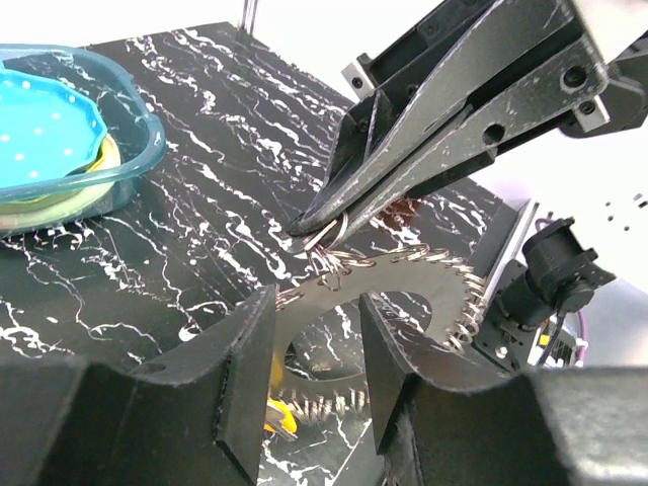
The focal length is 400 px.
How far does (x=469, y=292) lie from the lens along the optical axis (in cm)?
19.0

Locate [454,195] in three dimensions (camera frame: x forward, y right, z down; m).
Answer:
(0.688, 0.225, -0.089)

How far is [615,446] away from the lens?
0.100ft

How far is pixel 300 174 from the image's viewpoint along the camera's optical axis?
0.600m

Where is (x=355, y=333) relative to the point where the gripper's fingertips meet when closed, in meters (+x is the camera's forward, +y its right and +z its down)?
(0.302, 0.037, 0.080)

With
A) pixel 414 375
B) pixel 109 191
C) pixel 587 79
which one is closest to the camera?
pixel 414 375

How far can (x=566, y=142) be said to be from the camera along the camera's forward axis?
0.676 m

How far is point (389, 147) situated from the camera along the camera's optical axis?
0.148 meters

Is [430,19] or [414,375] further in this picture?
[430,19]

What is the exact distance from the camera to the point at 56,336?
13.91 inches

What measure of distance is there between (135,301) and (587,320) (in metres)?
0.614

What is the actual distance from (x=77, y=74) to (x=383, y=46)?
1.691 feet

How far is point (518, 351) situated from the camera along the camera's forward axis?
49.2 cm

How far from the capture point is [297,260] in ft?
1.618

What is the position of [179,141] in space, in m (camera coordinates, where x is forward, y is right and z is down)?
(0.568, -0.210, -0.152)

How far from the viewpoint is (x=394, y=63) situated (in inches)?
7.43

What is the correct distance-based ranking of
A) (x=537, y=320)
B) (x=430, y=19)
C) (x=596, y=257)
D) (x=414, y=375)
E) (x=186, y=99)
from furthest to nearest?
(x=186, y=99), (x=537, y=320), (x=596, y=257), (x=430, y=19), (x=414, y=375)

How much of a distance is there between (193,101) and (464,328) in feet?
1.940

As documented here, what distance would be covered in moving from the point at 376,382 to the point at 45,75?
57.8cm

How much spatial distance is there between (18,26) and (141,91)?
6.87 inches

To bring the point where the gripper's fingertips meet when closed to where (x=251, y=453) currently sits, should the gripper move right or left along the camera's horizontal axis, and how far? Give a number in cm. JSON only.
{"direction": "left", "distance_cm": 1.8}

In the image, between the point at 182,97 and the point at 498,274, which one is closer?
the point at 498,274

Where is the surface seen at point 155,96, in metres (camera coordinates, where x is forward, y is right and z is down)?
(0.616, -0.267, -0.236)

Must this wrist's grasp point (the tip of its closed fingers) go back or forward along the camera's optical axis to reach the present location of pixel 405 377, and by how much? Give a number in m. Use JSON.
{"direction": "back", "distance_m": 0.070}

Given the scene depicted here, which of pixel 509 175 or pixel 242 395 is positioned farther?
pixel 509 175

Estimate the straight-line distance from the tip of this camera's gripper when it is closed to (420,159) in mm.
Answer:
65

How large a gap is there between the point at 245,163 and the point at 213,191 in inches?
3.14
